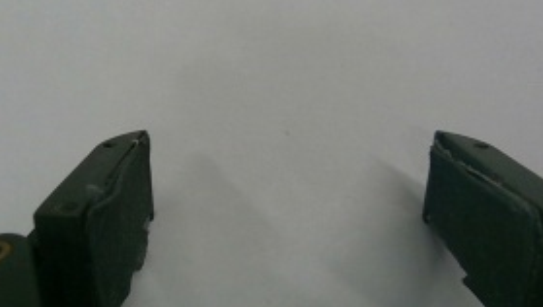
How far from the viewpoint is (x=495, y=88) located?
0.442 feet

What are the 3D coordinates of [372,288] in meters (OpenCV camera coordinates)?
(0.025, 0.033, 0.106)

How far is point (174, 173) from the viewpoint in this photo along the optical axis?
0.380 ft

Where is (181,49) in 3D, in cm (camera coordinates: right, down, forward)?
(-2.9, -3.4, 13.5)

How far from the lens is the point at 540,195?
6.9 cm

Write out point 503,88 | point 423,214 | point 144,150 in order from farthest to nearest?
point 503,88 > point 423,214 > point 144,150

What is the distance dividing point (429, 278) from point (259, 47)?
8.4 centimetres

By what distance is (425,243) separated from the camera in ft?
0.37

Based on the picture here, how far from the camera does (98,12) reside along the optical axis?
14.0 cm

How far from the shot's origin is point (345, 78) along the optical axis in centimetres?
13.4

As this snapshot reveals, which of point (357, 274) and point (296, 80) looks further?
point (296, 80)

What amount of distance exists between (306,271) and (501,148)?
0.223ft

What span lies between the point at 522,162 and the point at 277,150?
2.75 inches

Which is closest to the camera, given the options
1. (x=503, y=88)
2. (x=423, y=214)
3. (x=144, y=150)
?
(x=144, y=150)

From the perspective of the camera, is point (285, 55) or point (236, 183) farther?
point (285, 55)

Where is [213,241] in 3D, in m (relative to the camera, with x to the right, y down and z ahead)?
(-0.015, 0.022, 0.108)

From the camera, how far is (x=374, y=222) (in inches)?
4.48

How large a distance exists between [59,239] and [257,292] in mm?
54

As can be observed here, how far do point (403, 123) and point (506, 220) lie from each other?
2.35 inches

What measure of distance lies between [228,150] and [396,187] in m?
0.05

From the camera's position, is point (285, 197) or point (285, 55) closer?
point (285, 197)

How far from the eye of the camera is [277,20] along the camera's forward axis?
0.14 meters

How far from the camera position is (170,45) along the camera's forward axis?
136 mm
